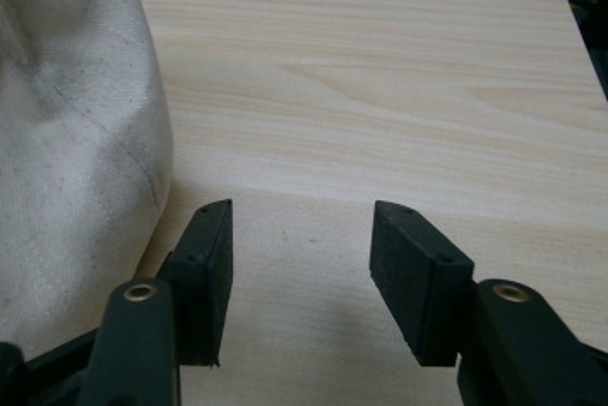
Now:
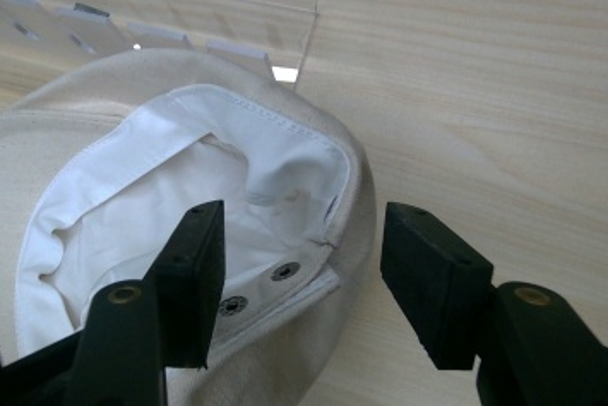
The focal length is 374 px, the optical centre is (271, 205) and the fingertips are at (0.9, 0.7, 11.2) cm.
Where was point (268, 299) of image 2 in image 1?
out of view
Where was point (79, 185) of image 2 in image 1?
out of view
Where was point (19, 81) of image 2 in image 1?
out of view
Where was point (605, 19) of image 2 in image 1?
out of view
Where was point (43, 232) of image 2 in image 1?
out of view
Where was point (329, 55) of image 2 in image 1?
[153, 21]
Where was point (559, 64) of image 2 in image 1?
[382, 14]
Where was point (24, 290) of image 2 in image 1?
out of view
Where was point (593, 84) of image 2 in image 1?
[417, 26]
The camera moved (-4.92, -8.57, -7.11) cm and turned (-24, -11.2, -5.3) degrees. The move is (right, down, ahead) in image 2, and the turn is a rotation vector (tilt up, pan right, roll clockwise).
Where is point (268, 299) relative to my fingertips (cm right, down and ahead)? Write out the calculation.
Same point in image 1: out of view, so can't triangulate
Depth ≈ 9.1 cm
Right of the camera = (x - centre x) · depth / focal length = (268 - 271) · 9.1 / 374 = -0.1 cm
Down from the camera = (y - centre y) · depth / focal length = (299 - 205) · 9.1 / 374 = 2.3 cm
From the fingertips = (right, down, depth) - fingertips = (-0.1, 2.3, 9.1) - (0.9, 0.7, 11.2) = (-1.0, 1.6, -2.1) cm
Between the fingers? maybe
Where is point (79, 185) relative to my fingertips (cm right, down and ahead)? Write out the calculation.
Same point in image 1: out of view, so can't triangulate
Depth ≈ 22.1 cm
Right of the camera = (x - centre x) · depth / focal length = (79 - 271) · 22.1 / 374 = -11.3 cm
Down from the camera = (y - centre y) · depth / focal length = (185 - 205) · 22.1 / 374 = -1.2 cm
From the fingertips = (right, down, depth) - fingertips = (-11.3, -1.2, 22.1) - (0.9, 0.7, 11.2) = (-12.2, -1.9, 10.9) cm
Between the fingers? no
